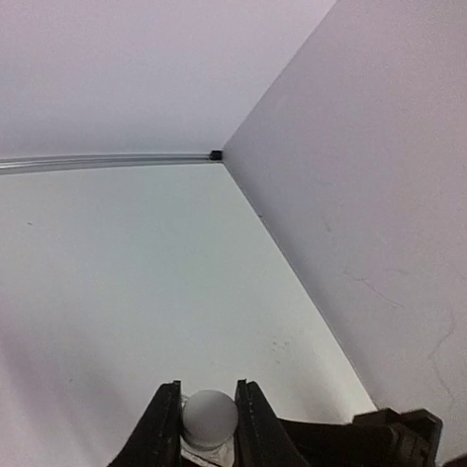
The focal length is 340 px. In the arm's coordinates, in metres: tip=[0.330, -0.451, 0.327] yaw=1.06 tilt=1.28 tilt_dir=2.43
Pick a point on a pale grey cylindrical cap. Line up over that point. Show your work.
Pale grey cylindrical cap: at (211, 413)
Going straight down, the gripper lands at: (49, 442)
Gap right in the image ~ -0.007 m, after correcting for the viewing angle (in raw pixels, the point is right of the landing spot)
Gap up in the image ~ -0.008 m, after correcting for the viewing angle (in raw pixels, the point is above the landing spot)
Image right, in the arm's axes = (cos(yaw), sin(yaw)) = (cos(1.06), sin(1.06)) = (0.489, 0.872)
Image up, in the arm's axes = (-sin(yaw), cos(yaw)) = (-0.872, 0.489)
Move = gap right * image right + gap up * image up = -0.007 * (0.489, 0.872) + (-0.008) * (-0.872, 0.489) = (0.004, -0.010) m
Target = tip + move = (0.330, -0.451) + (0.004, -0.010) = (0.334, -0.461) m
Distance to move = sqrt(0.004**2 + (-0.010)**2) = 0.011 m
Lined up already (within 0.02 m)? 0.011 < 0.02, so yes
